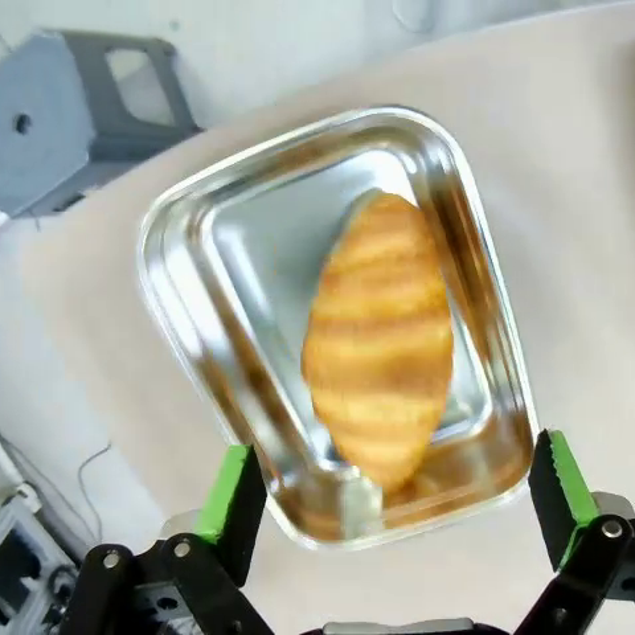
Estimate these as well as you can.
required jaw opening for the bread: 6 centimeters
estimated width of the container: 13 centimeters
